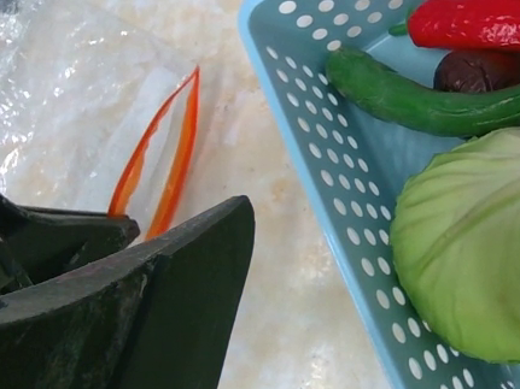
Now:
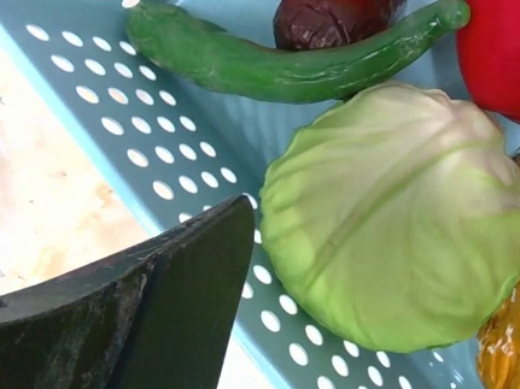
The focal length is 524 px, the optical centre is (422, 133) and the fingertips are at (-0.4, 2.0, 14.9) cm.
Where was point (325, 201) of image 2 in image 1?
[447, 202]
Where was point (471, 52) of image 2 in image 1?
out of view
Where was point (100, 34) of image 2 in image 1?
[308, 64]
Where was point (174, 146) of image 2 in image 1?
[340, 153]
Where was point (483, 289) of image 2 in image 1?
out of view
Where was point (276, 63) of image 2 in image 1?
[431, 98]
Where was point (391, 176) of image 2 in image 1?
[505, 191]
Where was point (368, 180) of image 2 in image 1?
[486, 191]
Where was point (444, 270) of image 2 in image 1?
out of view
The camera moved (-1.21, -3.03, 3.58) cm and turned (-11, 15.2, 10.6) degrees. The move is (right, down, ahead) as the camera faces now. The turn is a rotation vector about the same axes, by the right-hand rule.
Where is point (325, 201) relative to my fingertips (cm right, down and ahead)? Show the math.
In image 1: (447, 202)
Lens distortion: small
Without the rotation = (447, 202) rotated by (11, -15.2, -10.6) degrees = (310, 109)
Disparity in y = 109 - 201 = -92 px
Pixels from centre = 109 - 133 = -24 px
Depth = (focal length · move down - pixels from centre · move ahead) / disparity = (524 · (-3.03) - (-24) · 3.58) / (-92) = (-1587.72 - (-85.92)) / (-92) = -1501.8 / (-92) = 16.3 cm
Right of the camera = (x - centre x) · depth / focal length = (325 - 422) · 16.3 / 524 = -3.0 cm
Down from the camera = (y - centre y) · depth / focal length = (201 - 133) · 16.3 / 524 = 2.1 cm
Offset = (right, down, depth) - fingertips = (-3.0, 2.1, 16.3) - (-0.4, 2.0, 14.9) = (-2.6, 0.1, 1.4) cm
Would the fingertips close on that exact spot? maybe
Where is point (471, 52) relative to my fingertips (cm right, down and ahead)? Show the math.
In image 1: out of view, so can't triangulate
Depth by eye ≈ 18.2 cm
Right of the camera = (x - centre x) · depth / focal length = (471 - 422) · 18.2 / 524 = 1.7 cm
Down from the camera = (y - centre y) · depth / focal length = (52 - 133) · 18.2 / 524 = -2.8 cm
Offset = (right, down, depth) - fingertips = (1.7, -2.8, 18.2) - (-0.4, 2.0, 14.9) = (2.1, -4.8, 3.3) cm
Would the fingertips close on that exact spot? no
